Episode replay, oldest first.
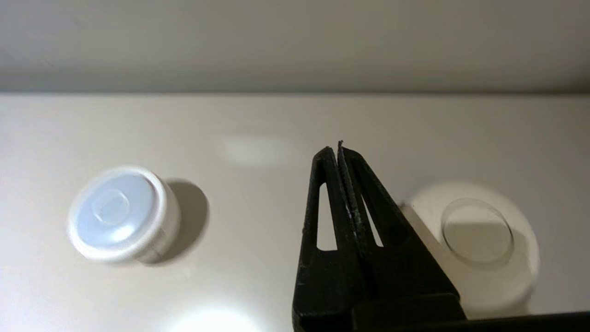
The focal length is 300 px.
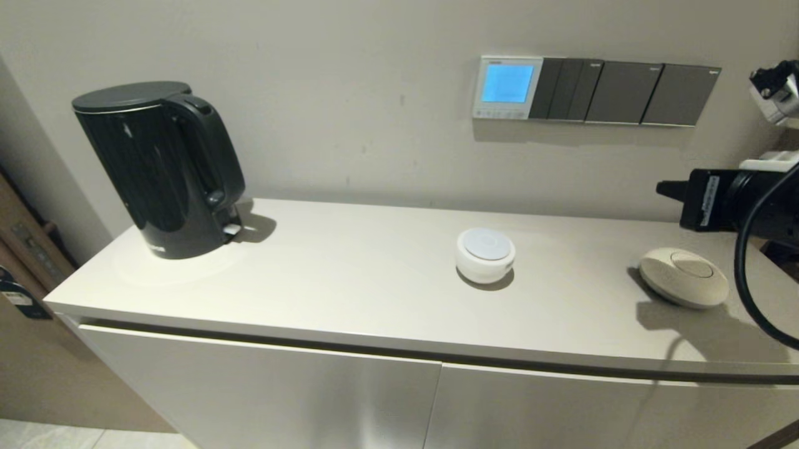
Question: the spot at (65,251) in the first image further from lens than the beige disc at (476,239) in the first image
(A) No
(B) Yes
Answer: (B)

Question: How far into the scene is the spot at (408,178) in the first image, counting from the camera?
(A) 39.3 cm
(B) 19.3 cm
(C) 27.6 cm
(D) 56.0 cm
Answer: (C)

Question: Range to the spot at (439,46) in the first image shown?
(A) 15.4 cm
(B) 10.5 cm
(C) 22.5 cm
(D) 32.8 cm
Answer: (D)

